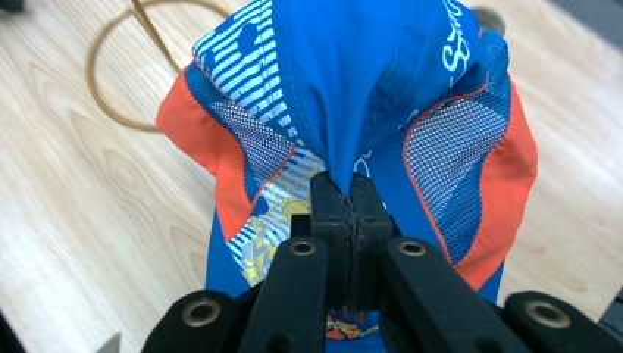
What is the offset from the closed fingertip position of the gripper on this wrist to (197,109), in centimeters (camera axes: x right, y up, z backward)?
(-5.3, 3.3, -1.3)

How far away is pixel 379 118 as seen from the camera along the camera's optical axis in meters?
0.103

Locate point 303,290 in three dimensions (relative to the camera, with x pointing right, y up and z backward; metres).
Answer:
(-0.001, -0.021, -0.058)

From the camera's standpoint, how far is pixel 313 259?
6.6 centimetres

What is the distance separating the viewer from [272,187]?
12.3 cm

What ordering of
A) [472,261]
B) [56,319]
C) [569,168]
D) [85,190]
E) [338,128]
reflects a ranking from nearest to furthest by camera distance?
[338,128]
[472,261]
[56,319]
[85,190]
[569,168]

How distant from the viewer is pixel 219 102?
4.55 inches

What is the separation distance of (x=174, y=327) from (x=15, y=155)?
0.339 meters

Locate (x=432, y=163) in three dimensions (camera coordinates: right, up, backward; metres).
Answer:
(0.045, 0.004, -0.117)

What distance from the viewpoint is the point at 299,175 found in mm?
116

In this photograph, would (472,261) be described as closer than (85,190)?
Yes

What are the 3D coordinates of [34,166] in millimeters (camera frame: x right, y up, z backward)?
(-246, 8, -282)

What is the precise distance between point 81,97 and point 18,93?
60mm

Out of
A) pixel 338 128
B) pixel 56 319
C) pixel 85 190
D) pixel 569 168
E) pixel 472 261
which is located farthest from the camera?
pixel 569 168

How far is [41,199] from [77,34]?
174 millimetres

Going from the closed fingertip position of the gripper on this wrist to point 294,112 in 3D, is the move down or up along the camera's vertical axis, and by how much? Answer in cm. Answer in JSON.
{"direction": "up", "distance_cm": 2.6}

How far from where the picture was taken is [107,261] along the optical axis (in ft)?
0.851

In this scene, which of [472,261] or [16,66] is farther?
[16,66]

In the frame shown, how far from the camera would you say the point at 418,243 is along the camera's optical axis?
2.86 inches

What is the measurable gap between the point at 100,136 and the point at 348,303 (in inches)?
11.86

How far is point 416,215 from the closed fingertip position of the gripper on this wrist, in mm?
32

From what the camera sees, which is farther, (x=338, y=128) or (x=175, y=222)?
(x=175, y=222)

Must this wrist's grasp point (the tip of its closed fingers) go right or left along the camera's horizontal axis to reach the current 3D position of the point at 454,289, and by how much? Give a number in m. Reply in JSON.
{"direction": "right", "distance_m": 0.017}

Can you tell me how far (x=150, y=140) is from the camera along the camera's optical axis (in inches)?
11.52

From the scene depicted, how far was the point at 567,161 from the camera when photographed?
0.303 m

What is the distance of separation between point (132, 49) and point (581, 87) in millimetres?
463

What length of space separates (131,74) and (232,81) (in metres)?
0.268
